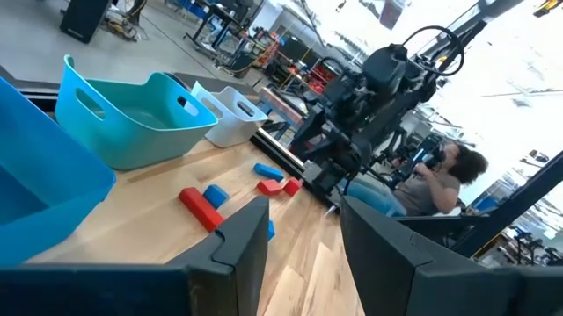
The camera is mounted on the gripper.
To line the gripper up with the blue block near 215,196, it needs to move 4 inches left.
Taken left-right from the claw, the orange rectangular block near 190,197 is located 5 inches left.
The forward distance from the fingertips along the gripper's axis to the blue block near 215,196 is 11 inches.
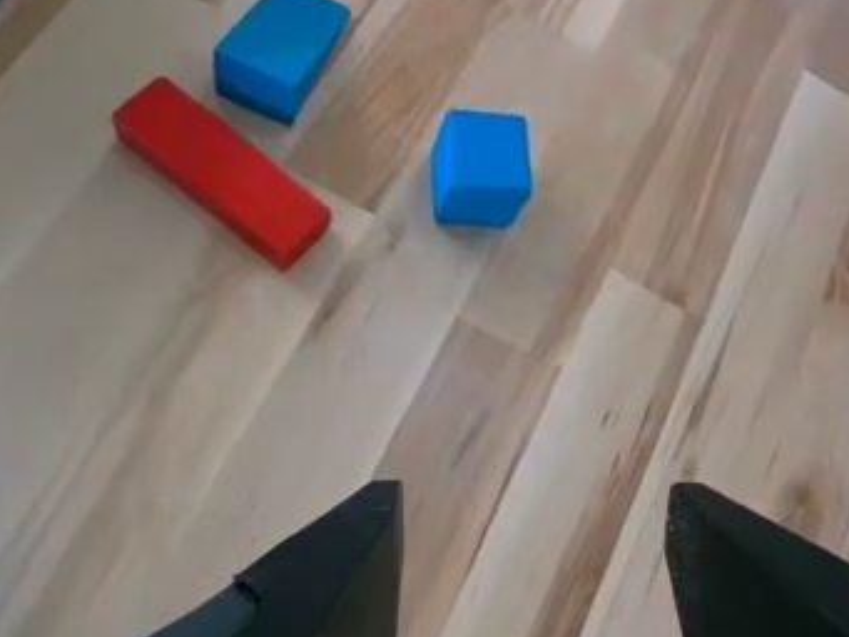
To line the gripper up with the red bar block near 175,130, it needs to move 4 inches left.
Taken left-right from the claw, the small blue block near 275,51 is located 3 inches left.
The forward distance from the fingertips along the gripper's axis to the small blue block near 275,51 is 8 inches.
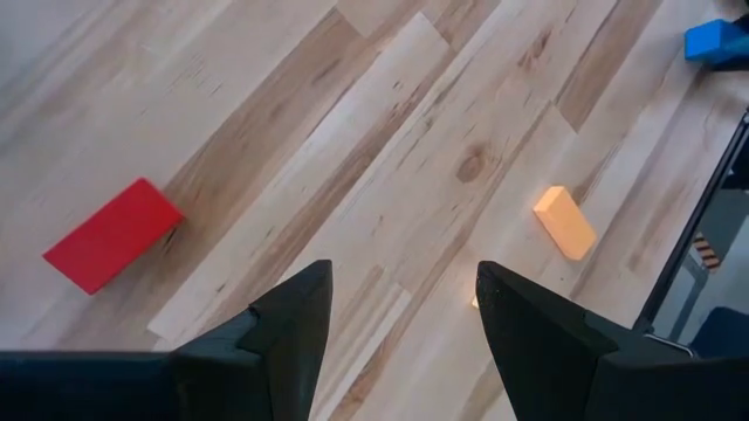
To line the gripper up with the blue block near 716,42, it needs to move 13 inches right.
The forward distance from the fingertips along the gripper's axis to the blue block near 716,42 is 12 inches.
